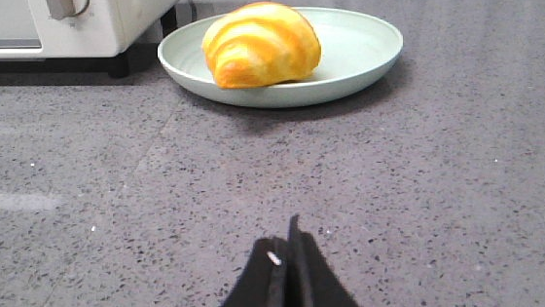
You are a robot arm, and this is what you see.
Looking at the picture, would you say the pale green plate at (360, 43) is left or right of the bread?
right

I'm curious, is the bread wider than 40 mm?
yes

